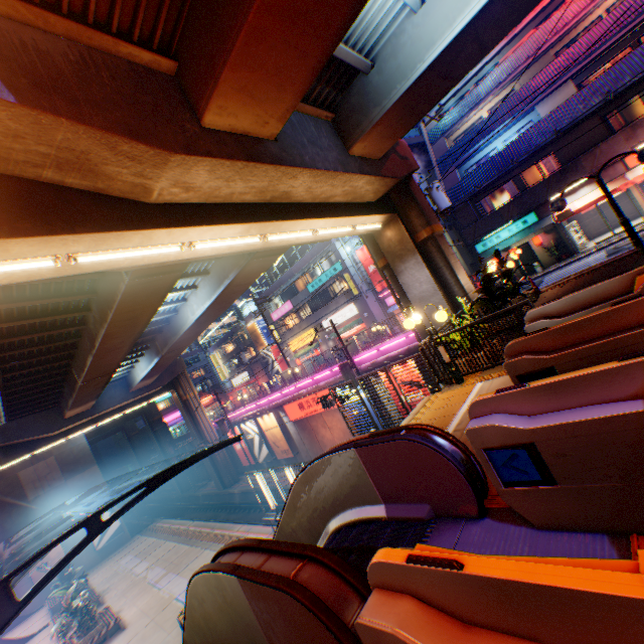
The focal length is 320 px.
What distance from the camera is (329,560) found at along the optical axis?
244cm

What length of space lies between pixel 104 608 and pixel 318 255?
3272 centimetres

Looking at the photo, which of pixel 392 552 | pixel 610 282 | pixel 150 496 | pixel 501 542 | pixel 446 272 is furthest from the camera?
pixel 150 496

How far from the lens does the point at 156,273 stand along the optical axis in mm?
11797

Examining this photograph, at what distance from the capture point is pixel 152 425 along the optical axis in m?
45.9

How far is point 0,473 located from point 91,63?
42.5m

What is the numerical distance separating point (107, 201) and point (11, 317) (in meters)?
11.0

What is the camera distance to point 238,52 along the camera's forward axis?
568cm

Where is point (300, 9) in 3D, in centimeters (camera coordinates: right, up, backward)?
(-37, 535, -552)

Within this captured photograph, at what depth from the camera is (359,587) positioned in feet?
7.49

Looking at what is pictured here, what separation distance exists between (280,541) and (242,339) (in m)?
54.8

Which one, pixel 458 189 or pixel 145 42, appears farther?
pixel 458 189

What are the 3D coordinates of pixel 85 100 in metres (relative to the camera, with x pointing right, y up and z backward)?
(-3.81, 3.57, -5.18)

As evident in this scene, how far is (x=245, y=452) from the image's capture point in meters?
32.8

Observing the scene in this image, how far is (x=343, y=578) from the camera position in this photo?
238 centimetres

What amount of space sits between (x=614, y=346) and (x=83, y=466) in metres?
46.3

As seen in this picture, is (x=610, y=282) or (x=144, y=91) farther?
(x=144, y=91)

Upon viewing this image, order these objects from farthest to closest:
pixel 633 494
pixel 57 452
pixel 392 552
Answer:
pixel 57 452 → pixel 633 494 → pixel 392 552

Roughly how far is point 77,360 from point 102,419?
15.0 meters

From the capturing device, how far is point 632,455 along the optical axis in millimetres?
2334

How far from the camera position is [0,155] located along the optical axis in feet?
16.5

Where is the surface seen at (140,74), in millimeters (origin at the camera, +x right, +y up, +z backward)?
(-3477, 4729, -6164)

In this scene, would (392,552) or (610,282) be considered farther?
(610,282)
